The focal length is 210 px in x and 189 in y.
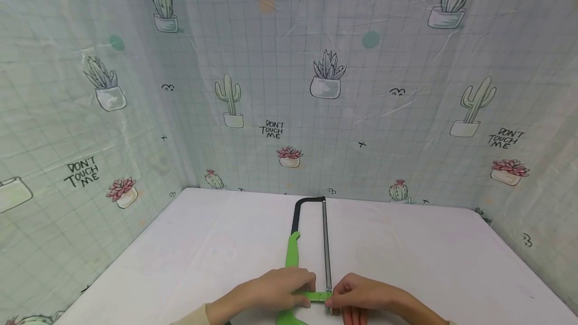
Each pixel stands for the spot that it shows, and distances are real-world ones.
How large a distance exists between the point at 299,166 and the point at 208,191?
35.3cm

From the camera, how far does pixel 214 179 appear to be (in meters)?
0.759

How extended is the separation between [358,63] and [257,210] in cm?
53.6

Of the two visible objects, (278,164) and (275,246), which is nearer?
(275,246)

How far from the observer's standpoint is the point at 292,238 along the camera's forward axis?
57.5 cm

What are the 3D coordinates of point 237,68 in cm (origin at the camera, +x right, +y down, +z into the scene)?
(-13.8, -27.3, 54.7)

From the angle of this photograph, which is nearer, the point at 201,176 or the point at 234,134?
the point at 234,134

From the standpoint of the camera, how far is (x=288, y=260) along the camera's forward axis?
0.518 metres

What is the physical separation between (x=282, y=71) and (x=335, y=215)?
480mm

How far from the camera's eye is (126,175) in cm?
53.0

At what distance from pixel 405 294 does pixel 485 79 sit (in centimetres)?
54.3

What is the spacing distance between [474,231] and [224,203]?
2.501 ft

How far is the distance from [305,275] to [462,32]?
0.659 meters

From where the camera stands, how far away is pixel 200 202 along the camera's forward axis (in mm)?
718

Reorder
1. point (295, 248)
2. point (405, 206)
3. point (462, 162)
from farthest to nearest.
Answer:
point (405, 206) → point (462, 162) → point (295, 248)

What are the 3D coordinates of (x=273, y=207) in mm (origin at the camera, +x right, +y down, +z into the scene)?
(-60, 157, 700)

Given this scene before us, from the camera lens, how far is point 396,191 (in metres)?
0.698

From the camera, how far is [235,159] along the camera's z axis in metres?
0.702

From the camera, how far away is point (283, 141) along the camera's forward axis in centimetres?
64.9

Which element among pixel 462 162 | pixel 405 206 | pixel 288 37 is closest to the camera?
pixel 288 37

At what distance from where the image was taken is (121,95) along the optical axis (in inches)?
19.94

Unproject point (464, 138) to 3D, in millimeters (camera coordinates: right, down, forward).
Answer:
(465, -78, 569)

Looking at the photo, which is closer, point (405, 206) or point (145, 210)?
point (145, 210)
